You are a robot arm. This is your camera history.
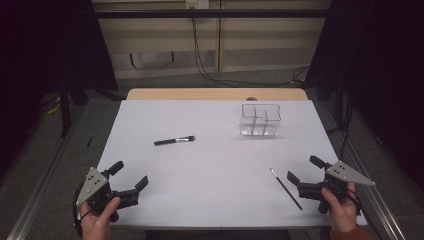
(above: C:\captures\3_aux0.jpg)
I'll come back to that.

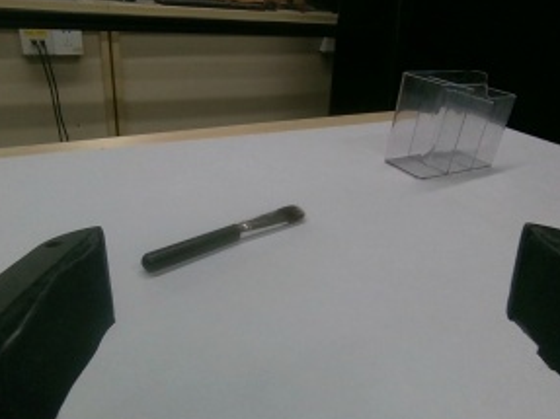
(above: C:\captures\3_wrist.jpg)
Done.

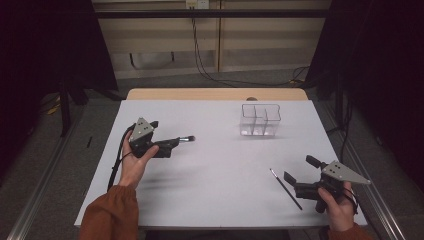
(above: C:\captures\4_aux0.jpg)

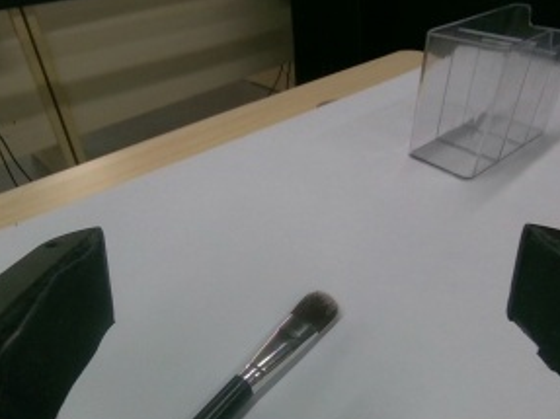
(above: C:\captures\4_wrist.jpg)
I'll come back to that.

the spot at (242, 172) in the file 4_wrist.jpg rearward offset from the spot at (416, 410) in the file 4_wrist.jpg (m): 0.161
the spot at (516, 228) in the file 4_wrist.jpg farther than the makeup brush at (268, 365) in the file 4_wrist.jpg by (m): 0.078
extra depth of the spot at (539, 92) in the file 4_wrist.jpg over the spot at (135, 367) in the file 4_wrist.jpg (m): 0.125
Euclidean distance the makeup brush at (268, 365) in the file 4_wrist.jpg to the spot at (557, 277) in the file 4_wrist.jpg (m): 0.145
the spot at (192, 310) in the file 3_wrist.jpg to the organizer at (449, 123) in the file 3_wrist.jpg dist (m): 0.325
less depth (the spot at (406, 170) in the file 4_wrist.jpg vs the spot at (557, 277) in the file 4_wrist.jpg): spot at (557, 277) in the file 4_wrist.jpg
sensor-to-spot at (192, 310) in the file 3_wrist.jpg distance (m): 0.234
